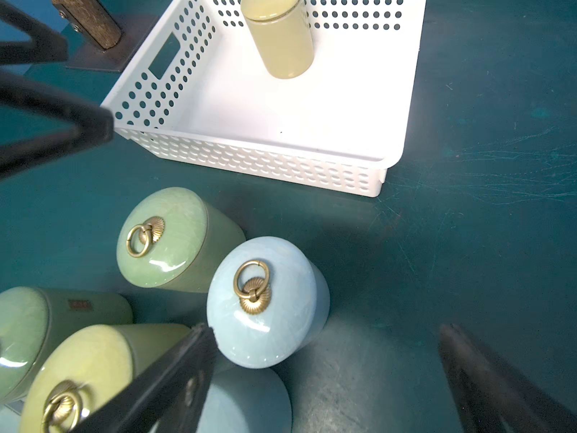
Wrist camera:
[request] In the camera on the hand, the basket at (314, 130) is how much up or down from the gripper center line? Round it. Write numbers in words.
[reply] up by one inch
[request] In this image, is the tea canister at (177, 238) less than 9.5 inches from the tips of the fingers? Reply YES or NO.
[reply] YES
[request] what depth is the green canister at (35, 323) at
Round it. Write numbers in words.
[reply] eight inches
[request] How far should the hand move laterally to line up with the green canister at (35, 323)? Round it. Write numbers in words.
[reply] left by nine inches
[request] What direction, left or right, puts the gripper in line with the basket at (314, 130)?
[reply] left
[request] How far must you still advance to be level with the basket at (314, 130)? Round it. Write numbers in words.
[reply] eleven inches
